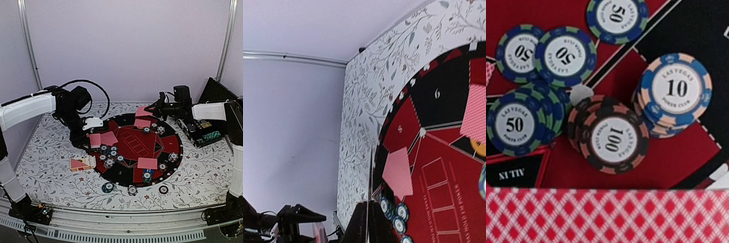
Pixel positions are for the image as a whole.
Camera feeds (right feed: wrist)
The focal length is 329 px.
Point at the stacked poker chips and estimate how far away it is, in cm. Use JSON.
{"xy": [675, 91], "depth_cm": 17.8}
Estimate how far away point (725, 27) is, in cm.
20.1
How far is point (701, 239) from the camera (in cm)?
6.3
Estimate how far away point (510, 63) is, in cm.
20.4
